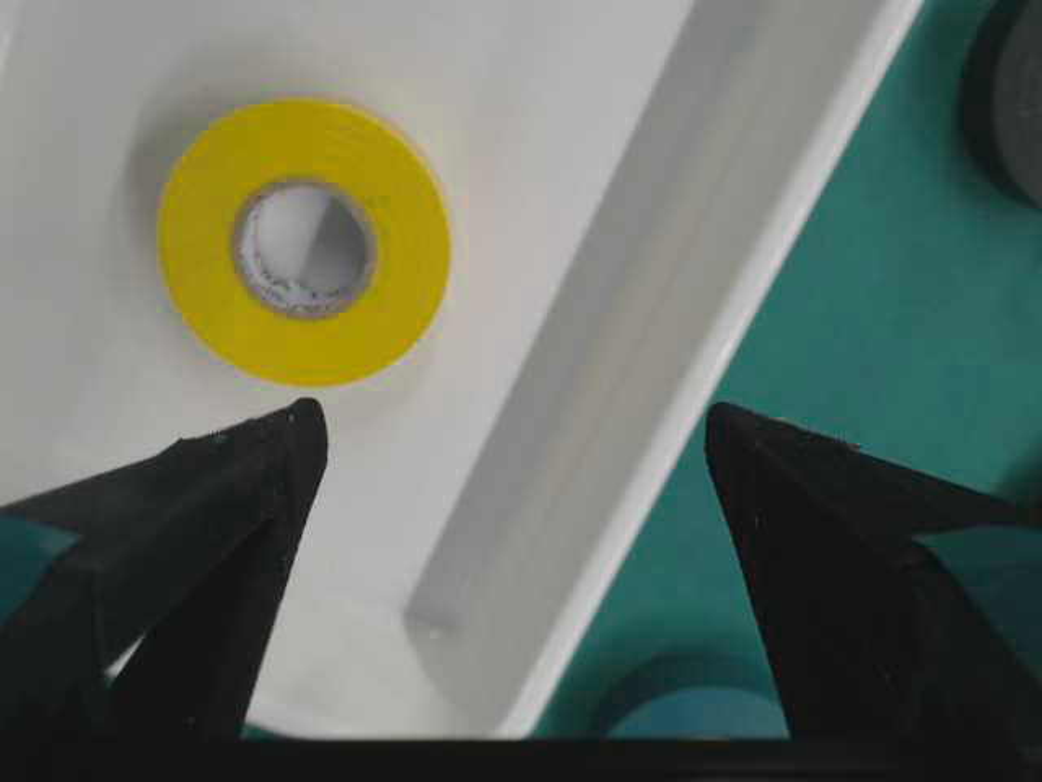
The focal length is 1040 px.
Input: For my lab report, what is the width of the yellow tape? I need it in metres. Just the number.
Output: 0.072
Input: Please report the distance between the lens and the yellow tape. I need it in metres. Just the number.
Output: 0.259
